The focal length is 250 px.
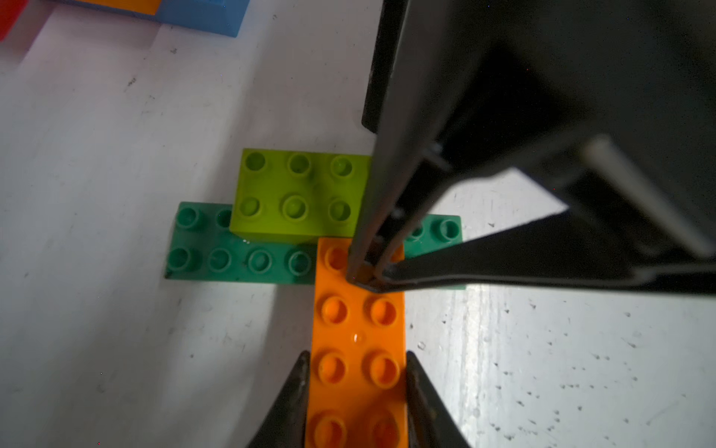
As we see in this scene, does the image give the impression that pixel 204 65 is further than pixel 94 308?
Yes

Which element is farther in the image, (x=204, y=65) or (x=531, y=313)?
(x=204, y=65)

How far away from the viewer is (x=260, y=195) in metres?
0.095

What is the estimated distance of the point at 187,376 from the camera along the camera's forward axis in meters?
0.111

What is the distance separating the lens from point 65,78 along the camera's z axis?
5.65 inches

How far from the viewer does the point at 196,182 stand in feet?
0.437

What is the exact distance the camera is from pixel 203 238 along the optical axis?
10.9cm

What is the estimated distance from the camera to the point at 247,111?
5.72 inches

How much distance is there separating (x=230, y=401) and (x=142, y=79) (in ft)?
0.559

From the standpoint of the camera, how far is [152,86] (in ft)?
0.478

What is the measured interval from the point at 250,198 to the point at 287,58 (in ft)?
0.347

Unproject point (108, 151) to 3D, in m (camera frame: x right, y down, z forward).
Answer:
(-0.133, -0.034, 0.134)

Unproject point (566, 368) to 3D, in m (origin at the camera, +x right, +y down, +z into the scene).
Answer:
(0.102, 0.068, 0.122)

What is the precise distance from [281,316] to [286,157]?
2.75 inches

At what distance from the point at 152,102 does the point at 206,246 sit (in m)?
0.096

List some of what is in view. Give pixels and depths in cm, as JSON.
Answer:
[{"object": "orange brick", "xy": [358, 311], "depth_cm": 8.5}, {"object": "lime brick", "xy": [294, 189], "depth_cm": 9.6}, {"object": "dark green brick", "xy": [240, 263], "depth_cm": 10.7}]

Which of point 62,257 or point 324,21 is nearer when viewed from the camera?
point 62,257

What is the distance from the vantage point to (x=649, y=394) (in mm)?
121
